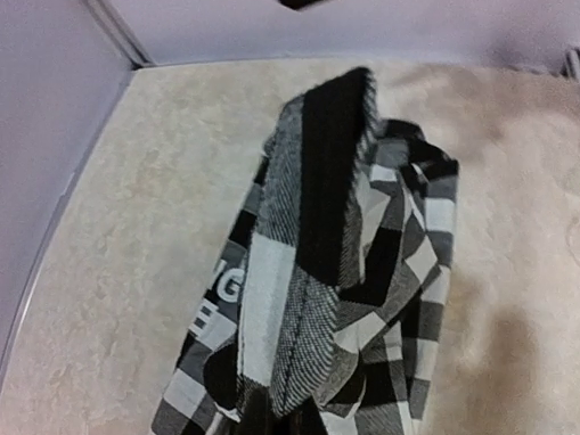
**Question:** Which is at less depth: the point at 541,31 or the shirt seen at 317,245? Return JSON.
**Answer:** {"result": "shirt seen at 317,245"}

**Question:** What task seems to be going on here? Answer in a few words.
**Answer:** Handling a checked garment

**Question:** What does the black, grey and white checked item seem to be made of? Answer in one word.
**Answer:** Fabric

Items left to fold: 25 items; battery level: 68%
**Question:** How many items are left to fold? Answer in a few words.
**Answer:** 25 items

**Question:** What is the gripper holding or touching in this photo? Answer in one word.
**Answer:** Cloth

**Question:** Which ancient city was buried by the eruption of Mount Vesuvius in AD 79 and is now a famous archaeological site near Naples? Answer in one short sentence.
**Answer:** The city was Pompeii.

